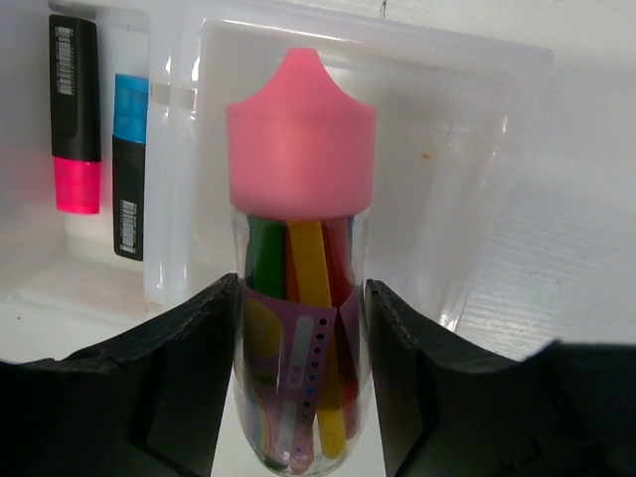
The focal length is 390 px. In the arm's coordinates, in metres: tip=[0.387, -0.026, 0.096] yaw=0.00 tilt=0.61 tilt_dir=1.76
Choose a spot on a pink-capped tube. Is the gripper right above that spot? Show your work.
Pink-capped tube: at (299, 149)
Spot straight below the gripper: (302, 285)
Gap right in the picture ≈ 0.004 m
Gap up in the picture ≈ 0.052 m
Picture right, in the arm's axes = (cos(yaw), sin(yaw)) = (cos(0.00), sin(0.00)) = (1.000, 0.000)
Picture up, in the arm's axes = (-sin(yaw), cos(yaw)) = (0.000, 1.000)
Move = gap right × picture right + gap up × picture up = 0.004 × (1.000, 0.000) + 0.052 × (0.000, 1.000) = (0.004, 0.052) m
New position = tip + move = (0.387, -0.026) + (0.004, 0.052) = (0.391, 0.026) m
Distance to move = √(0.004² + 0.052²) = 0.052 m
Lined up (within 0.02 m)? 0.052 ≥ 0.02, so no
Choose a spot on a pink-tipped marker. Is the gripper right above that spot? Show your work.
Pink-tipped marker: at (75, 109)
Spot straight below the gripper: (302, 285)
Gap right in the picture ≈ -0.136 m
Gap up in the picture ≈ 0.067 m
Picture right, in the arm's axes = (cos(yaw), sin(yaw)) = (cos(0.00), sin(0.00)) = (1.000, 0.000)
Picture up, in the arm's axes = (-sin(yaw), cos(yaw)) = (0.000, 1.000)
Move = gap right × picture right + gap up × picture up = -0.136 × (1.000, 0.000) + 0.067 × (0.000, 1.000) = (-0.136, 0.067) m
New position = tip + move = (0.387, -0.026) + (-0.136, 0.067) = (0.251, 0.041) m
Distance to move = √((-0.136)² + 0.067²) = 0.152 m
Lined up (within 0.02 m)? 0.152 ≥ 0.02, so no
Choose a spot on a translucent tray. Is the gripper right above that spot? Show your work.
Translucent tray: at (477, 149)
Spot straight below the gripper: (302, 285)
Gap right in the picture ≈ 0.078 m
Gap up in the picture ≈ 0.048 m
Picture right, in the arm's axes = (cos(yaw), sin(yaw)) = (cos(0.00), sin(0.00)) = (1.000, 0.000)
Picture up, in the arm's axes = (-sin(yaw), cos(yaw)) = (0.000, 1.000)
Move = gap right × picture right + gap up × picture up = 0.078 × (1.000, 0.000) + 0.048 × (0.000, 1.000) = (0.078, 0.048) m
New position = tip + move = (0.387, -0.026) + (0.078, 0.048) = (0.465, 0.022) m
Distance to move = √(0.078² + 0.048²) = 0.092 m
Lined up (within 0.02 m)? 0.092 ≥ 0.02, so no
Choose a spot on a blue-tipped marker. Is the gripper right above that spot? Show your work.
Blue-tipped marker: at (129, 179)
Spot straight below the gripper: (302, 285)
Gap right in the picture ≈ -0.109 m
Gap up in the picture ≈ 0.030 m
Picture right, in the arm's axes = (cos(yaw), sin(yaw)) = (cos(0.00), sin(0.00)) = (1.000, 0.000)
Picture up, in the arm's axes = (-sin(yaw), cos(yaw)) = (0.000, 1.000)
Move = gap right × picture right + gap up × picture up = -0.109 × (1.000, 0.000) + 0.030 × (0.000, 1.000) = (-0.109, 0.030) m
New position = tip + move = (0.387, -0.026) + (-0.109, 0.030) = (0.278, 0.004) m
Distance to move = √((-0.109)² + 0.030²) = 0.113 m
Lined up (within 0.02 m)? 0.113 ≥ 0.02, so no
